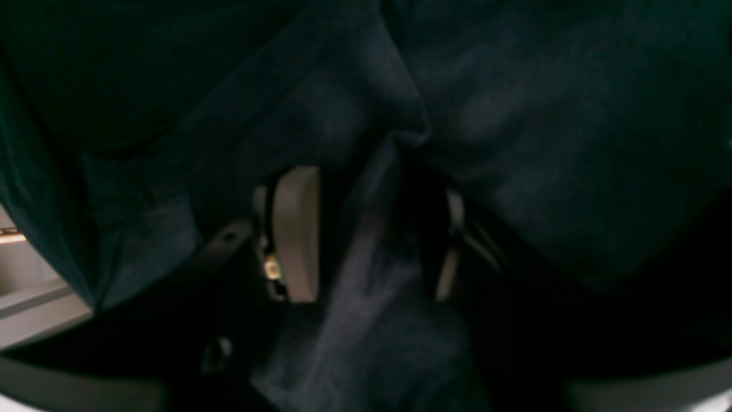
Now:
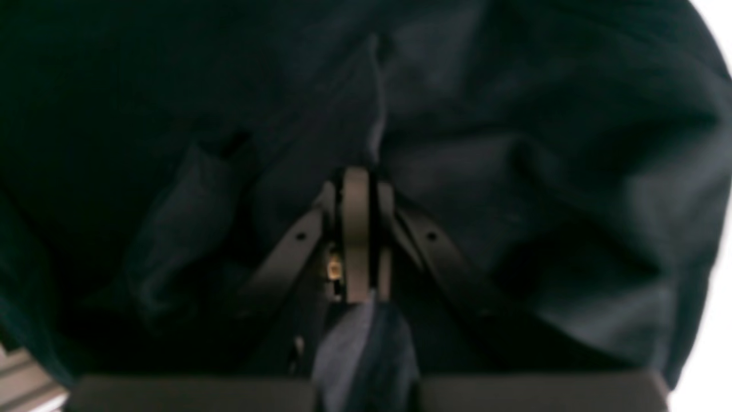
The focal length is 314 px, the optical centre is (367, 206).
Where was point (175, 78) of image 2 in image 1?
out of view
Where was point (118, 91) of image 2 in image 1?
out of view
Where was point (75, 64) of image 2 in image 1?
out of view
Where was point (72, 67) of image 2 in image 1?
out of view
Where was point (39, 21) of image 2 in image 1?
out of view
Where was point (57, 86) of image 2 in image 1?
out of view
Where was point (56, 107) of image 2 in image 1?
out of view
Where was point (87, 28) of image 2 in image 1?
out of view
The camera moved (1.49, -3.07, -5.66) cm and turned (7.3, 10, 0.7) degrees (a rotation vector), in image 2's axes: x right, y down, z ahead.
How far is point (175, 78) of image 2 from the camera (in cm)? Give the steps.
In image 1: out of view, so can't triangulate
Depth ≈ 17.5 cm
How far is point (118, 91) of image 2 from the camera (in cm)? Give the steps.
In image 1: out of view, so can't triangulate
Depth ≈ 18.0 cm
